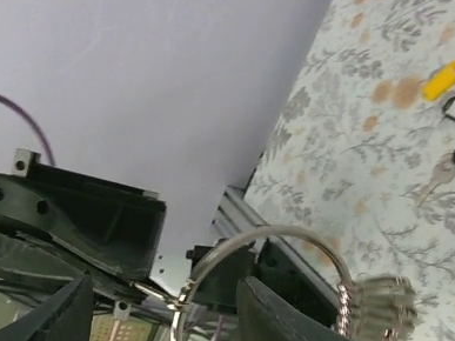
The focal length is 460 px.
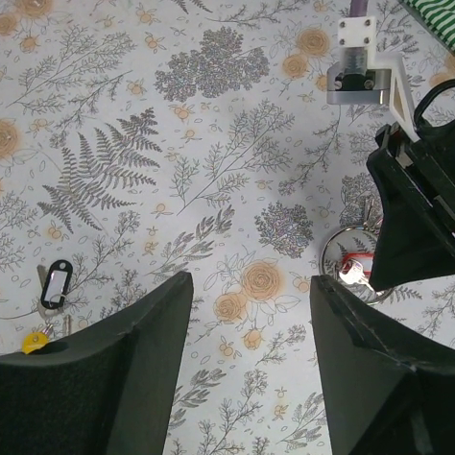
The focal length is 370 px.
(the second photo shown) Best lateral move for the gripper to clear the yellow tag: right.
